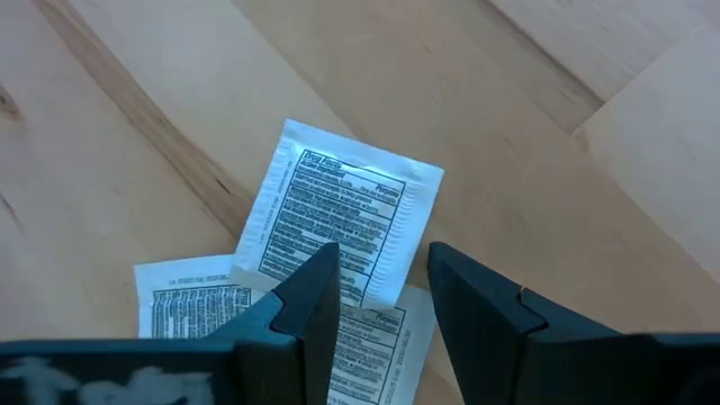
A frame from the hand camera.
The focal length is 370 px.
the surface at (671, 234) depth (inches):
4
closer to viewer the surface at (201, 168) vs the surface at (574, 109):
surface at (574, 109)
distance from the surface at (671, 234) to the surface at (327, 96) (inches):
4
